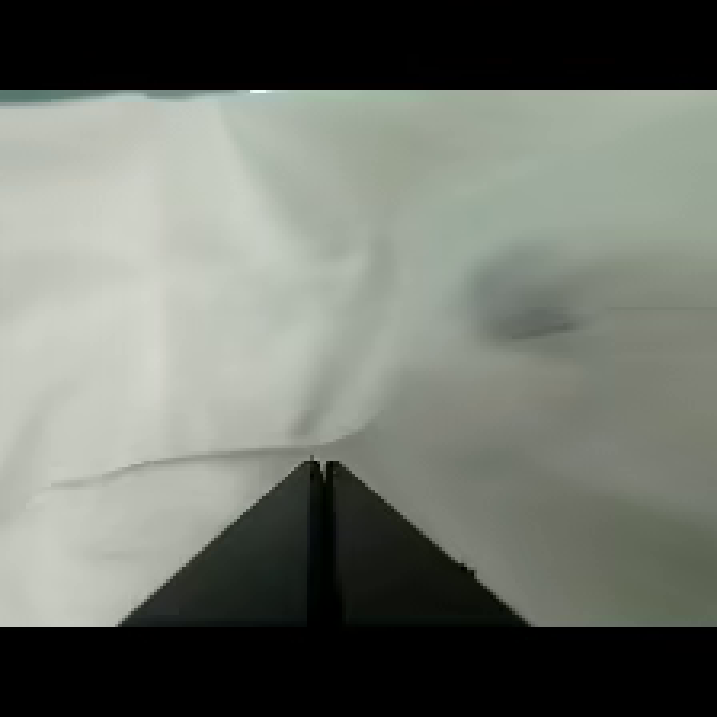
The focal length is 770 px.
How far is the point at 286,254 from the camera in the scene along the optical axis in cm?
26.3

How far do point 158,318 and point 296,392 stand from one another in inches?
2.74

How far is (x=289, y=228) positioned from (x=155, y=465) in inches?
3.56

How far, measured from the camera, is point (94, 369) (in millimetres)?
220

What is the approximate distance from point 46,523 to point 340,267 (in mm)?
134

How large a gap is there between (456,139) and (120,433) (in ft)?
0.56

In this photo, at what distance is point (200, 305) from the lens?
243mm

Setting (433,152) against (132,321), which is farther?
(433,152)

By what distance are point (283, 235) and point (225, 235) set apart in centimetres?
2.5

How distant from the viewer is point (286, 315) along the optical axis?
273mm

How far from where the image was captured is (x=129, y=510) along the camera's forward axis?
0.808ft

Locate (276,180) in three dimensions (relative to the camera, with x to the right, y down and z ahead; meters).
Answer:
(-0.019, -0.062, 0.250)

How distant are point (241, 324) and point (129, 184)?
0.06 meters

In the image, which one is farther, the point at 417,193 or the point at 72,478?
the point at 417,193

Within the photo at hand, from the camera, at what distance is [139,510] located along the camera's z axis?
9.82 inches

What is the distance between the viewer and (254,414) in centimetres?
27.5

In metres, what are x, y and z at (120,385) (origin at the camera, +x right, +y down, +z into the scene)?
(-0.063, 0.004, 0.226)

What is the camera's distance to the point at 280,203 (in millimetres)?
254

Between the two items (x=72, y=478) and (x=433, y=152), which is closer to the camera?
(x=72, y=478)

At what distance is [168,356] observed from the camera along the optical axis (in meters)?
0.24

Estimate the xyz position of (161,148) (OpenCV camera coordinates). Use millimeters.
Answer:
(-48, -62, 216)
